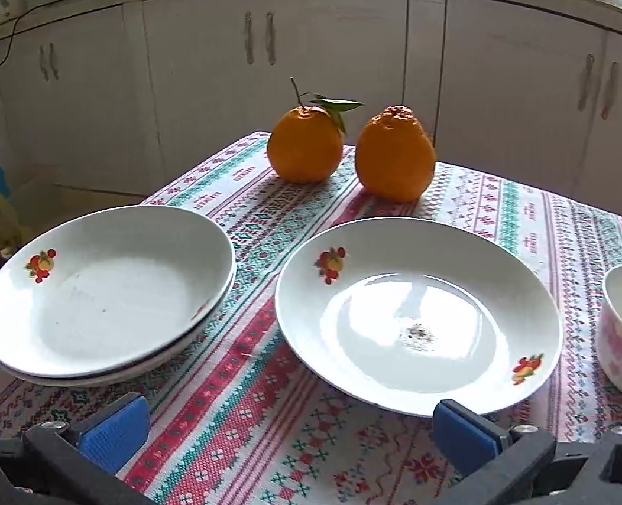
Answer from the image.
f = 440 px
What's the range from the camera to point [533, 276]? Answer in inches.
About 11.0 in from the camera.

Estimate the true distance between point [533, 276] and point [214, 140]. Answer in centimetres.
approx 113.0 cm

